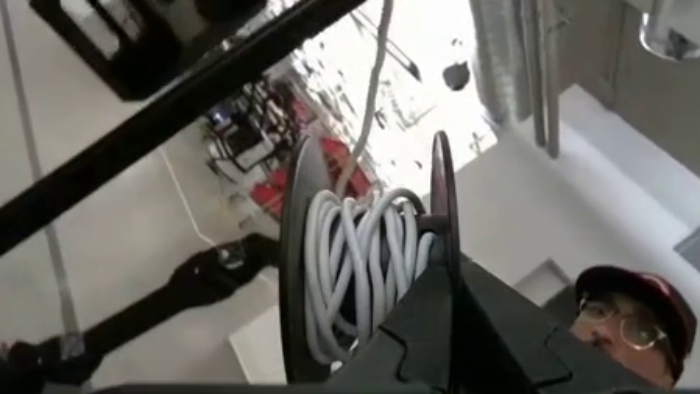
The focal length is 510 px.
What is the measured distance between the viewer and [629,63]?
3077 mm

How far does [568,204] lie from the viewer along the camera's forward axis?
342.1 centimetres

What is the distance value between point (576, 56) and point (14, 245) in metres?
3.428

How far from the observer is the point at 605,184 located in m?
3.364

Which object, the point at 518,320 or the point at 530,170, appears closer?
the point at 518,320

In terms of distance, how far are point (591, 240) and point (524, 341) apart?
11.769 feet

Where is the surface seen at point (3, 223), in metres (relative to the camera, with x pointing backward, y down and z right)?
(-0.571, 0.028, -0.365)

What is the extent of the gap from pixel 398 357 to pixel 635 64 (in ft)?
11.735

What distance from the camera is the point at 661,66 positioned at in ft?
9.299

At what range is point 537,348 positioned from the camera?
2.52 inches

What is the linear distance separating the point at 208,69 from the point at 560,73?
11.047ft

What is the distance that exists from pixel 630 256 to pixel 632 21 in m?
1.471

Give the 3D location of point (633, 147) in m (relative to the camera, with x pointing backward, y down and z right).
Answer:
(-3.377, -0.353, 2.006)

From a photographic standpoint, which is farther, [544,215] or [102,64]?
[544,215]

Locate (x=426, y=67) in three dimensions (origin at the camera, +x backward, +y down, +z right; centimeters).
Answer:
(-419.6, -108.5, 64.7)

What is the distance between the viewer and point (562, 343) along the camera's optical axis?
0.065 m

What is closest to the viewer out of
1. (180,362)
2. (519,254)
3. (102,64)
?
(102,64)

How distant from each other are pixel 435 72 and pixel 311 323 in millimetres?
4276

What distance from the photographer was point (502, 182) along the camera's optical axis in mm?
3680

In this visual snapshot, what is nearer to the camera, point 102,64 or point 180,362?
point 102,64

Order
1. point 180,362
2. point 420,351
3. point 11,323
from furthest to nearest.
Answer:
point 180,362
point 11,323
point 420,351

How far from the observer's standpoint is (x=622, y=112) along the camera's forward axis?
3468 millimetres

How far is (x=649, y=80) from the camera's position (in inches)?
118.21
